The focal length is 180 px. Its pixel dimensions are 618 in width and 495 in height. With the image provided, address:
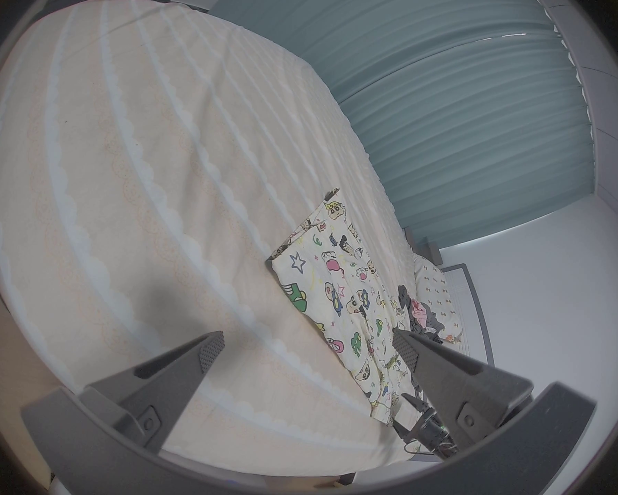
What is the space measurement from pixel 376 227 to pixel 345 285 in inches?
16.89

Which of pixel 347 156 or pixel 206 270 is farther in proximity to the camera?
pixel 347 156

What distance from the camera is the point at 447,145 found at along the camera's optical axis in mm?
1068

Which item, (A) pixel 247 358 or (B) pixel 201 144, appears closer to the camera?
(A) pixel 247 358

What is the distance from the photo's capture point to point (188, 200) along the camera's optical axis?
15.7cm

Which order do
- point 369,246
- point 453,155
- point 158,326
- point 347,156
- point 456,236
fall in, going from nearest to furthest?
point 158,326 → point 369,246 → point 347,156 → point 453,155 → point 456,236

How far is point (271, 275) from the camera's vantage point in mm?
213

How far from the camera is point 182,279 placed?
0.134 meters

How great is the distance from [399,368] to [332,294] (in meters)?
0.432

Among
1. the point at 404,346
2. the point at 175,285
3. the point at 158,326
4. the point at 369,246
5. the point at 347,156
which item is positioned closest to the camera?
the point at 404,346

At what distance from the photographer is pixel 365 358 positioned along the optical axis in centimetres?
31.4

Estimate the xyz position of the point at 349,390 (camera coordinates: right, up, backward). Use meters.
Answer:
(0.073, -0.256, -0.265)

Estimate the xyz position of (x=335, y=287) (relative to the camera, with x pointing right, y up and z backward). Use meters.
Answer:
(0.045, -0.069, -0.302)

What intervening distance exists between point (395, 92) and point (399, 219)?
3.680ft

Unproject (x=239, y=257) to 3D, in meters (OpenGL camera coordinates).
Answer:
(-0.076, -0.011, -0.188)

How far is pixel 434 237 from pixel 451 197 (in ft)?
1.571

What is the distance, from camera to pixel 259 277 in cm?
20.0

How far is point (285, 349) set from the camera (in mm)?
194

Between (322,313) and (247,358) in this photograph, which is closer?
(247,358)

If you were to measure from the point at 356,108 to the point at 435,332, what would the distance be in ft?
5.234

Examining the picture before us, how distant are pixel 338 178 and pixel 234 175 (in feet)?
1.110

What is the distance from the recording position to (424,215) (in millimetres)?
1527

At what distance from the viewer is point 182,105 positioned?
0.534ft
